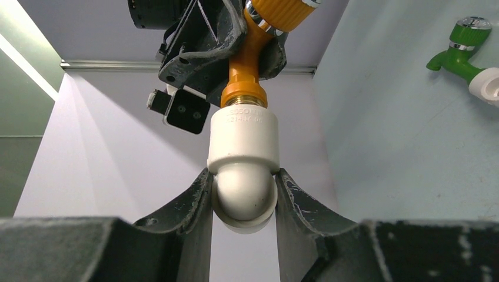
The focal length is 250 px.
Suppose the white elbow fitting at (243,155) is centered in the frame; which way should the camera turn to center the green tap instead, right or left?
right
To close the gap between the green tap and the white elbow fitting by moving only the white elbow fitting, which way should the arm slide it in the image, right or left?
right
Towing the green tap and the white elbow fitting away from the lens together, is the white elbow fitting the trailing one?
yes
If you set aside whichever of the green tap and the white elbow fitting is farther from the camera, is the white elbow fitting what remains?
yes
